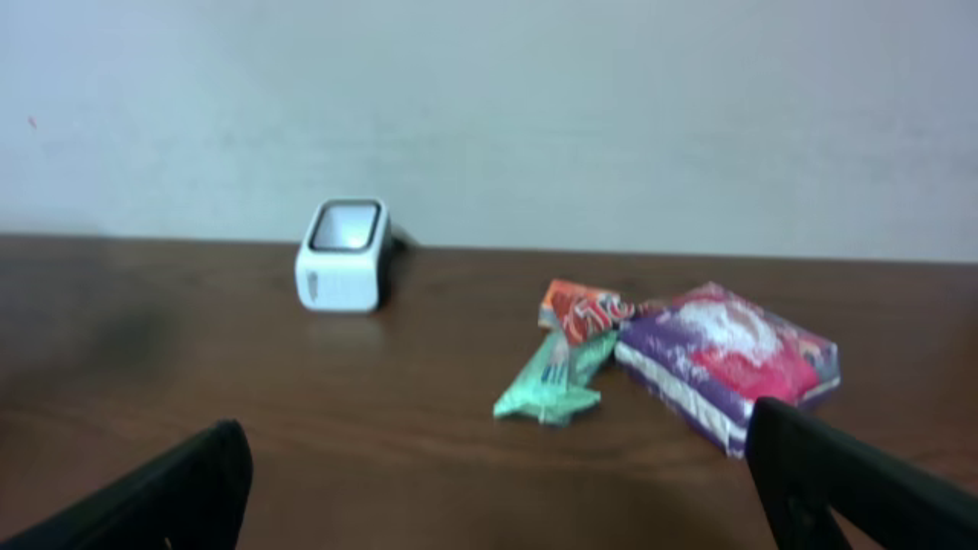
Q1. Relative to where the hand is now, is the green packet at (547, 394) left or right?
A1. The green packet at (547, 394)? right.

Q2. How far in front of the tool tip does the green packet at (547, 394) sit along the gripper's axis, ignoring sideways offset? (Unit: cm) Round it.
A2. Approx. 24 cm.

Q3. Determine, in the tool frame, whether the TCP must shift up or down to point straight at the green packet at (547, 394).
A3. Move the gripper down.

